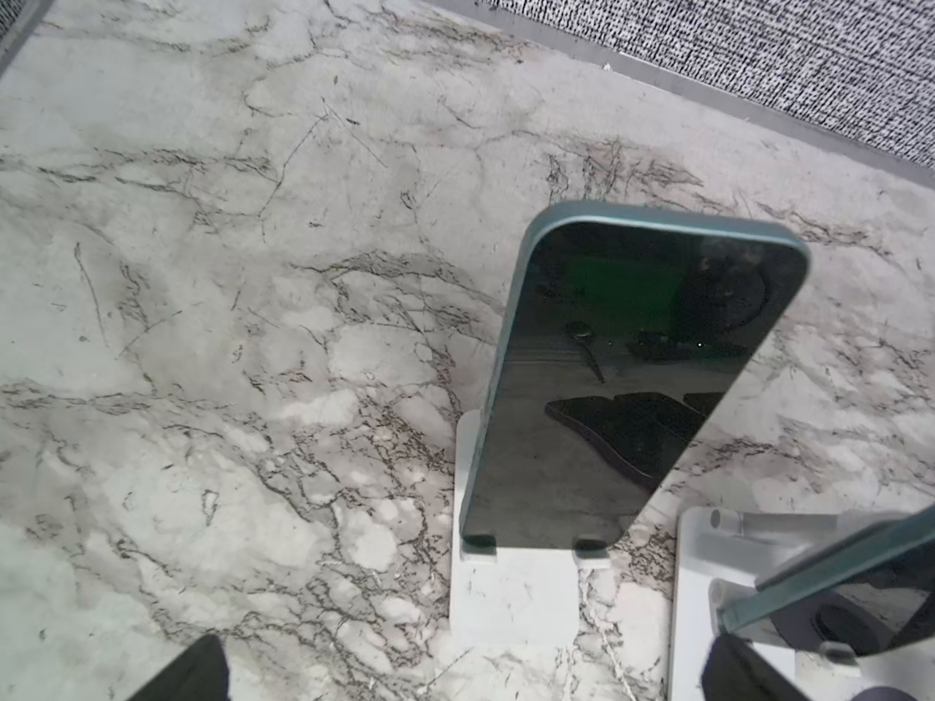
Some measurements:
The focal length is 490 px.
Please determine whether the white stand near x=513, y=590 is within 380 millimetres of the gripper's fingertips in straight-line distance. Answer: Yes.
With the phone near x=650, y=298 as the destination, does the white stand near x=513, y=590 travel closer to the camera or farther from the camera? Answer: Closer.
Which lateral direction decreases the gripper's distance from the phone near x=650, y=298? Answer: Right.
